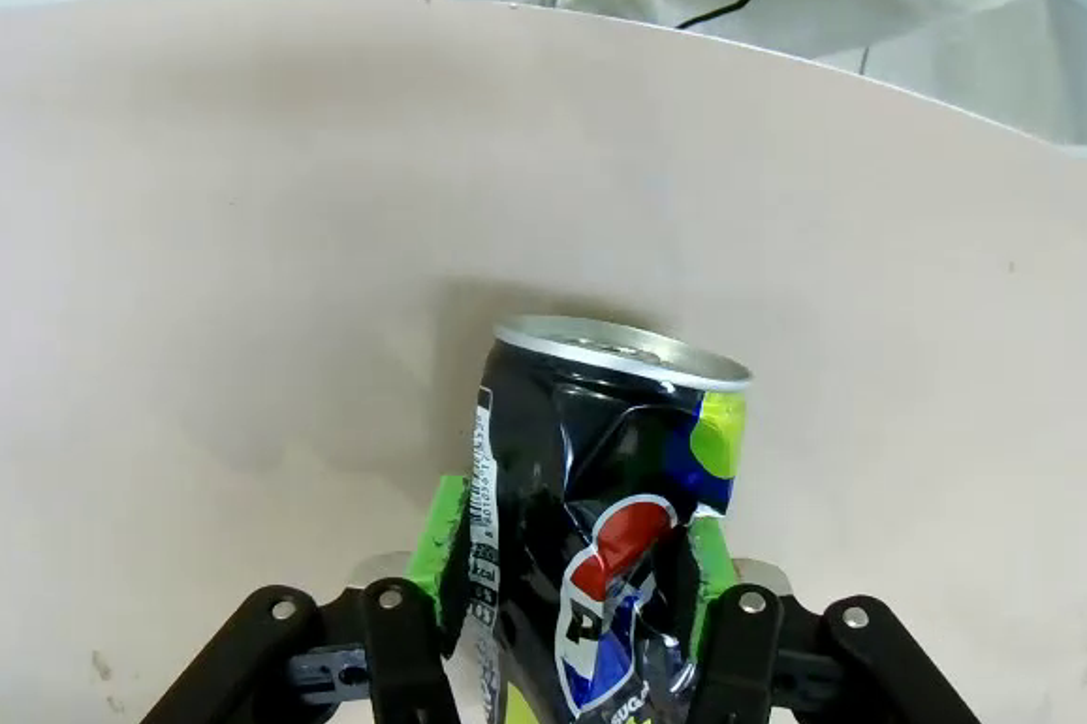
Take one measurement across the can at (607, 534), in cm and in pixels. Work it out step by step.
Physical span ≈ 5.0 cm
Edges: (469, 524), (723, 543)
Apparent span = √((723 - 469)² + (543 - 524)²) = 255 px
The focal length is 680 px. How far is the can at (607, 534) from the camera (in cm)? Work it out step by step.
Distance from the camera = focal length · physical span / apparent span = 680 · 5.0 / 255 = 13.3 cm
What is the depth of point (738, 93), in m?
0.154
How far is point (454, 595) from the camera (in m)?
0.119
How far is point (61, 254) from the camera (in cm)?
12.9
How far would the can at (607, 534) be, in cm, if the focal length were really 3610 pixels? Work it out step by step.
Distance from the camera = focal length · physical span / apparent span = 3610 · 5.0 / 255 = 70.8 cm
